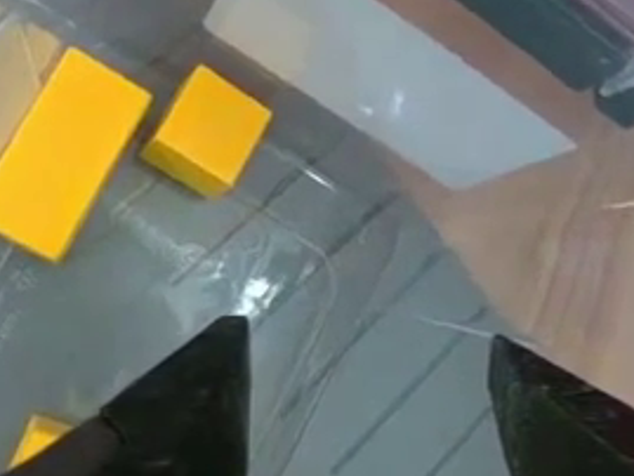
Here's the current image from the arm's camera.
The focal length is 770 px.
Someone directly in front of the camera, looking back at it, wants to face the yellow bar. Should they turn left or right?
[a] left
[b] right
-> b
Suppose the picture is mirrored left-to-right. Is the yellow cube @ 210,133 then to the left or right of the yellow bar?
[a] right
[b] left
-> b
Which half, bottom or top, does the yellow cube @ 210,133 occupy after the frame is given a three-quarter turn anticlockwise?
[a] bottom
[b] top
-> b
